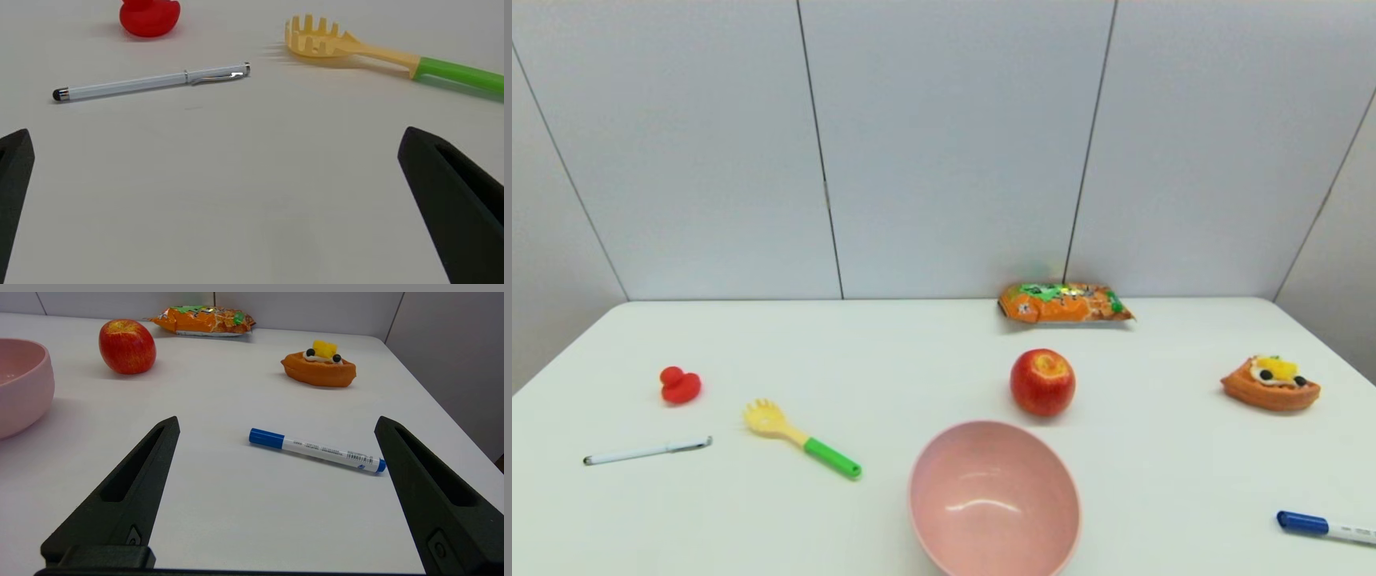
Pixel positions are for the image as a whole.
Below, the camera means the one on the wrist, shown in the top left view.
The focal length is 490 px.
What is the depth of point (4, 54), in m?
0.39
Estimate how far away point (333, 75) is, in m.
0.35
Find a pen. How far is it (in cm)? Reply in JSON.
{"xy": [151, 84], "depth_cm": 34.2}
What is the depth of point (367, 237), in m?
0.24
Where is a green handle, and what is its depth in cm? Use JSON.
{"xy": [469, 77], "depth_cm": 32.7}
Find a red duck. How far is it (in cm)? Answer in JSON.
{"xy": [146, 7], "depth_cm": 39.1}
